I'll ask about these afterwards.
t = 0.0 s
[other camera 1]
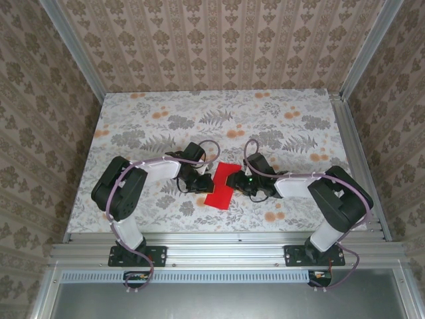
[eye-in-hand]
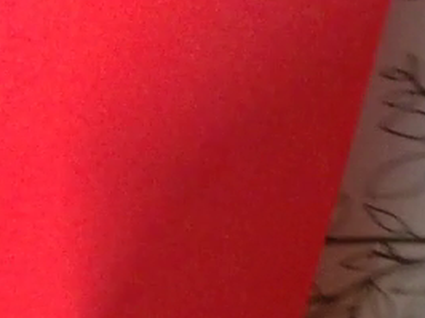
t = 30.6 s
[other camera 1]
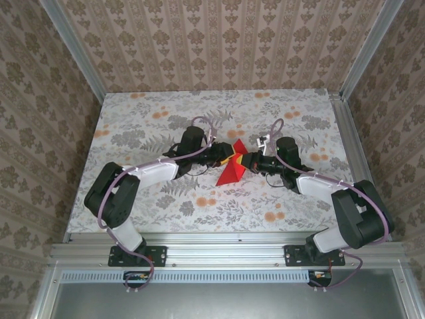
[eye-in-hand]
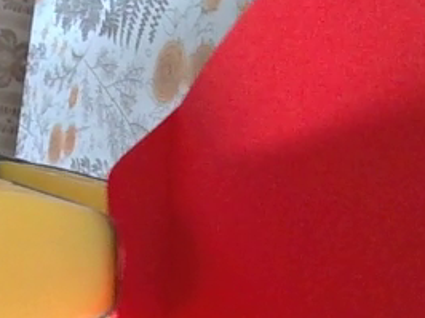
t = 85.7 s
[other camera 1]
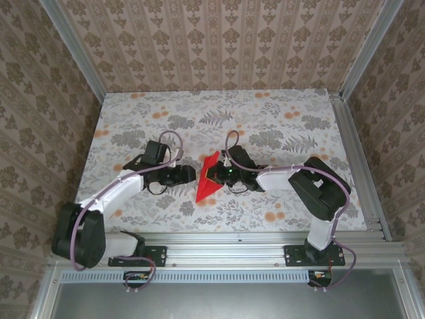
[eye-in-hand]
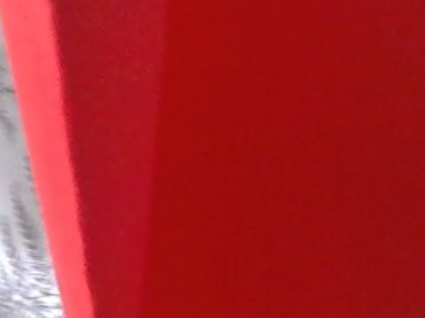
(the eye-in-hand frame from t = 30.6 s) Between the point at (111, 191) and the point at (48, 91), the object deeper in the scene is the point at (48, 91).
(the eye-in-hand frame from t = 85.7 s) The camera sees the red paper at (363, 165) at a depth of 10 cm.
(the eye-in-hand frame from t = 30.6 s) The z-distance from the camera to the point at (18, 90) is 74 cm.
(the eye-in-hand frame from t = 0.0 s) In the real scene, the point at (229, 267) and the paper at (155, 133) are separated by 2 cm, point to point.
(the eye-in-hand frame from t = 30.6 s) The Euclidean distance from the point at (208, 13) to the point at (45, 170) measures 25 cm.
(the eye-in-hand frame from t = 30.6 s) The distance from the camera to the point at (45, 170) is 14 cm.
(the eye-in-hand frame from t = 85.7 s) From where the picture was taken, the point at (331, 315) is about 11 cm away.
